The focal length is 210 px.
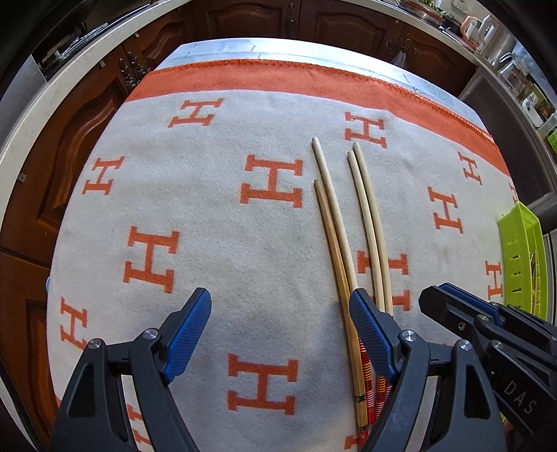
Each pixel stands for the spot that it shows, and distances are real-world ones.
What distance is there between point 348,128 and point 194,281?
0.631 feet

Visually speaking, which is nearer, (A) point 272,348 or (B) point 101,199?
(A) point 272,348

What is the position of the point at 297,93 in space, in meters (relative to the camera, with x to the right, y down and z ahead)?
(0.021, -0.157, 0.197)

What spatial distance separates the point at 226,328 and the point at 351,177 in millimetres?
150

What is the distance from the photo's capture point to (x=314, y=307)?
0.441 feet

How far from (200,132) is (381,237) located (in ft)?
0.593

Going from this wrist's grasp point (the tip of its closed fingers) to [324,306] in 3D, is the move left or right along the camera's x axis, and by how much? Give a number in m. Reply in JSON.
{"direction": "right", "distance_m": 0.031}

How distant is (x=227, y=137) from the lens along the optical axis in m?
0.172

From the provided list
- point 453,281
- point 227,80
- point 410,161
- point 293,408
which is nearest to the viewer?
point 293,408

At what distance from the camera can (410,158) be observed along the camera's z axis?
180 millimetres

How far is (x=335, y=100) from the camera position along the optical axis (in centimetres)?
19.8

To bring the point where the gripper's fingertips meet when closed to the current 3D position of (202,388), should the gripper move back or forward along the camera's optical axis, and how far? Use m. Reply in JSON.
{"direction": "back", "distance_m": 0.018}

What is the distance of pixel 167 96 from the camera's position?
0.629 ft

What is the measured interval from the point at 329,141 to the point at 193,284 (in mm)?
163

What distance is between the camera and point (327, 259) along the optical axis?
145mm

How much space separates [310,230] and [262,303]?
0.197ft

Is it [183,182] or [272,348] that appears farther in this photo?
[183,182]

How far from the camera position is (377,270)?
141 mm

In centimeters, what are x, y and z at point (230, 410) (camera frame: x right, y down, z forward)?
(-3.2, 12.0, 10.9)

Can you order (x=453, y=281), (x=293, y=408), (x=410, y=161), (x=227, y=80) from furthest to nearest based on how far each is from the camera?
(x=227, y=80) → (x=410, y=161) → (x=453, y=281) → (x=293, y=408)

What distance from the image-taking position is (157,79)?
8.11 inches

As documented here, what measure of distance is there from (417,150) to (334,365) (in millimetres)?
225

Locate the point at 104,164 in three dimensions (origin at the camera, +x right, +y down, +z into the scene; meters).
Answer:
(-0.180, -0.074, 0.160)

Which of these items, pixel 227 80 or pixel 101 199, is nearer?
pixel 101 199

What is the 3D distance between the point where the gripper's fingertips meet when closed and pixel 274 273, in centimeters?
1.4

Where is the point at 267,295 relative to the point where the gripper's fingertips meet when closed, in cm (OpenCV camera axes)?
(-0.6, 0.4, 0.5)

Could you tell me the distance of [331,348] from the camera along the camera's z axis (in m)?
0.126
